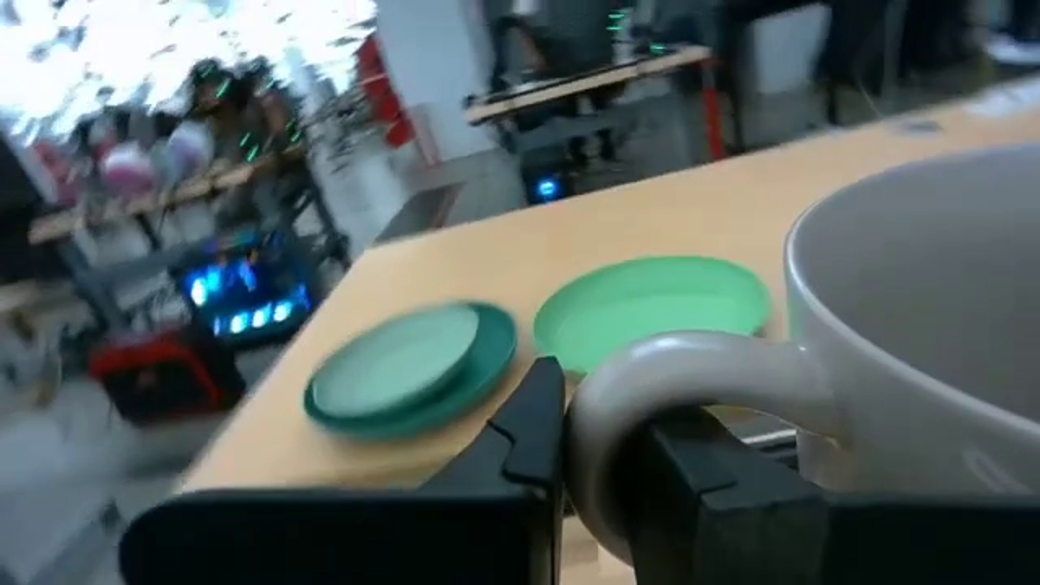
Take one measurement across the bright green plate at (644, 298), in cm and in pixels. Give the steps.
True span: about 25.2 cm
Opposite edges: (533, 334), (759, 280)
Apparent span = sqrt((759 - 533)^2 + (334 - 280)^2) = 232 px
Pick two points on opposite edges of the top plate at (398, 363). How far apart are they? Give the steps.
True span: about 19.3 cm
Opposite edges: (315, 400), (477, 328)
Apparent span = sqrt((477 - 315)^2 + (400 - 328)^2) = 177 px
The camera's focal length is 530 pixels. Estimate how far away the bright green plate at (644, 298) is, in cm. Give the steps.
Depth = focal length * true span / apparent span = 530 * 25.2 / 232 = 57.6 cm
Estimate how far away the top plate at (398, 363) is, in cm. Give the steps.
Depth = focal length * true span / apparent span = 530 * 19.3 / 177 = 57.8 cm
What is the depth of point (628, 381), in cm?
8.2
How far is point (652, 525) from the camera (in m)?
0.076
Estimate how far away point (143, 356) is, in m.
1.918
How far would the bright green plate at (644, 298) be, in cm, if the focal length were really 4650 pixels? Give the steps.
Depth = focal length * true span / apparent span = 4650 * 25.2 / 232 = 505.1 cm
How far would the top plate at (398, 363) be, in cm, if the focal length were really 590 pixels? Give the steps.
Depth = focal length * true span / apparent span = 590 * 19.3 / 177 = 64.3 cm
